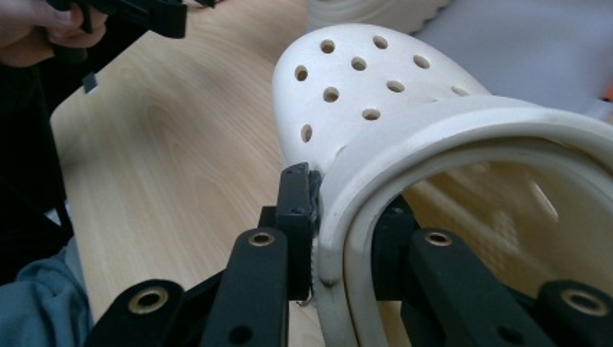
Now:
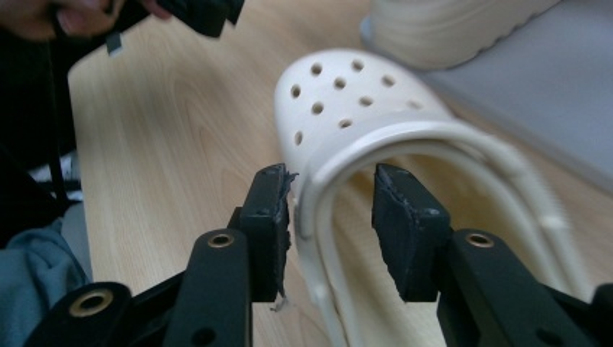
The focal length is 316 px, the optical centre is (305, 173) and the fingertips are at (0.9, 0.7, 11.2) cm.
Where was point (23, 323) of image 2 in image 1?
out of view
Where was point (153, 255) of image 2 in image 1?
[141, 265]
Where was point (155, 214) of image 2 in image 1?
[140, 229]
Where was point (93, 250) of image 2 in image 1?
[86, 272]
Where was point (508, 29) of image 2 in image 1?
[432, 12]
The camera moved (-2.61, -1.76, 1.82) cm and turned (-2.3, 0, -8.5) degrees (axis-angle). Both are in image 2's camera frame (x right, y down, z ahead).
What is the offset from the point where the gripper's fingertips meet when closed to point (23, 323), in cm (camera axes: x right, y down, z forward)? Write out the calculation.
Match in image 1: out of view, so can't triangulate
Estimated depth ≈ 22.3 cm
Right of the camera ≈ -20.1 cm
Down from the camera ≈ 10.7 cm
From the fingertips = (right, down, depth) - fingertips = (-20.1, 10.7, 22.3) - (0.9, 0.7, 11.2) = (-21.0, 10.0, 11.1) cm
Would the fingertips close on that exact spot? no
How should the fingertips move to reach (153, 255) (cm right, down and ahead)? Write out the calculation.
Match in image 1: (141, 265)
Lens distortion: small
With the camera's turn undone = (141, 265) rotated by (2.3, 0, 8.5) degrees = (132, 227)
Shift in y = 227 - 255 = -28 px
Pixels from centre = 227 - 173 = 54 px
Depth = (focal length · move down - pixels from centre · move ahead) / shift = (316 · (-1.76) - 54 · 1.82) / (-28) = (-556.16 - 98.28) / (-28) = -654.44 / (-28) = 23.4 cm
Right of the camera = (x - centre x) · depth / focal length = (153 - 305) · 23.4 / 316 = -11.3 cm
Down from the camera = (y - centre y) · depth / focal length = (255 - 173) · 23.4 / 316 = 6.1 cm
From the fingertips = (right, down, depth) - fingertips = (-11.3, 6.1, 23.4) - (0.9, 0.7, 11.2) = (-12.2, 5.4, 12.2) cm
Would the fingertips close on that exact spot? no
